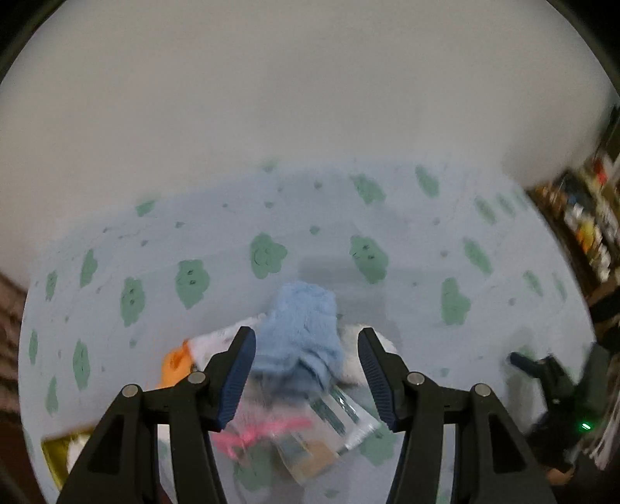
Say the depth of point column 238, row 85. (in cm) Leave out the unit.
23.7
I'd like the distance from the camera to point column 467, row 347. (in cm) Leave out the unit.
22.4
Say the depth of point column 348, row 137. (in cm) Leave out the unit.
36.0
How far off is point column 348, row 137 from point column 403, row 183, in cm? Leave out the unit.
12.0
